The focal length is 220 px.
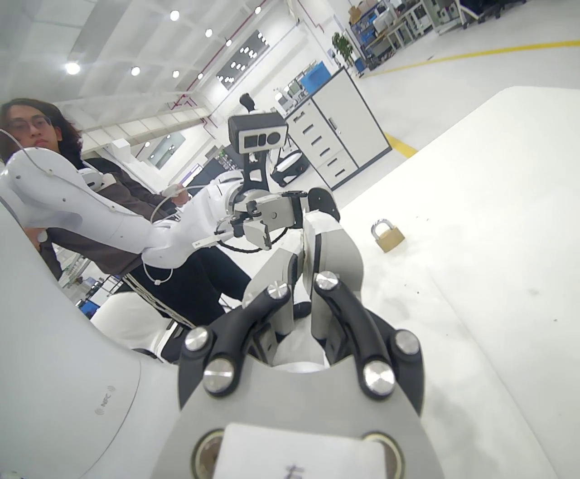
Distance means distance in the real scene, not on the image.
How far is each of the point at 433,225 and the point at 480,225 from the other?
6.5 cm

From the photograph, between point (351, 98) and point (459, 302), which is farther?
point (351, 98)

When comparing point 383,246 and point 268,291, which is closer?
point 268,291

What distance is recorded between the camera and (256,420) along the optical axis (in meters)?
0.049

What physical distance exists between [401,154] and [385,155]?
6.76 inches

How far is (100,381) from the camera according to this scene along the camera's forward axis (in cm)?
27.8

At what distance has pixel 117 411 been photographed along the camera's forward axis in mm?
275

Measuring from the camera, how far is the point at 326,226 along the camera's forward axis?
0.102 meters

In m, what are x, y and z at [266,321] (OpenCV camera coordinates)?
(-0.009, 0.034, 0.077)

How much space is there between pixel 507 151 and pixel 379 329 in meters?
0.449

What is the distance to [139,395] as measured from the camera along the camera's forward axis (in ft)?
1.009

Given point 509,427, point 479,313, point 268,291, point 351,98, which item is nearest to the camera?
point 268,291

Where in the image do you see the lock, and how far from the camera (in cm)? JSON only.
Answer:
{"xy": [389, 236], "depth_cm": 37.7}

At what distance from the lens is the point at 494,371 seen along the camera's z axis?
0.191m

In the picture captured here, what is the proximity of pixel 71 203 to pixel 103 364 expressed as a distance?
302mm

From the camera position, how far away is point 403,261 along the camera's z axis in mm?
349

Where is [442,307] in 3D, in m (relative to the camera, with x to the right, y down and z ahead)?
(0.186, 0.100, 0.264)

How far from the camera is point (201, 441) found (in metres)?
0.046
